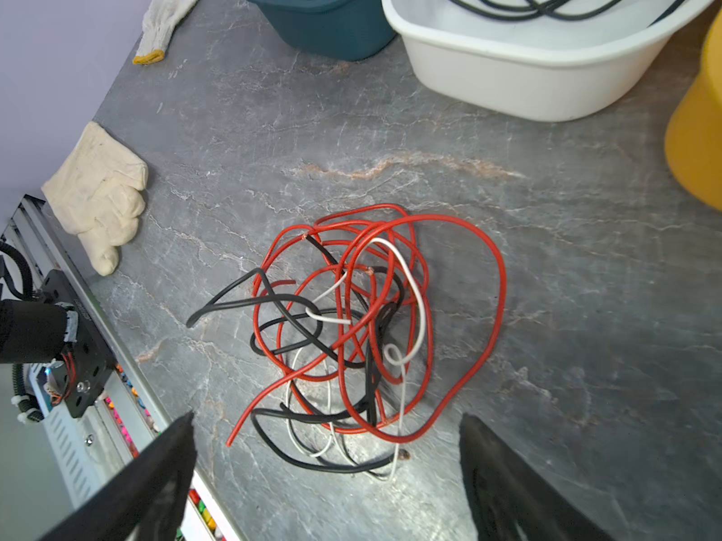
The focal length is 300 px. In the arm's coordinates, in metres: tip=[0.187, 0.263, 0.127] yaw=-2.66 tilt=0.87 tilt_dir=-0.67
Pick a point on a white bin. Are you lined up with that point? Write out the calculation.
White bin: pixel (548, 70)
Spot straight below the gripper: (402, 397)
Offset right in the picture ≈ 0.096 m
Offset up in the picture ≈ 0.149 m
Picture right, in the arm's axes = (cos(yaw), sin(yaw)) = (cos(-2.66), sin(-2.66)) = (-0.886, -0.463)
Picture up, in the arm's axes = (-sin(yaw), cos(yaw)) = (0.463, -0.886)
Move = offset right × picture right + offset up × picture up = 0.096 × (-0.886, -0.463) + 0.149 × (0.463, -0.886) = (-0.016, -0.176) m
Goal = tip + move = (0.187, 0.263) + (-0.016, -0.176) = (0.171, 0.087) m
Distance to move = √((-0.016)² + (-0.176)²) = 0.177 m
Lined up (within 0.02 m)? 0.177 ≥ 0.02, so no
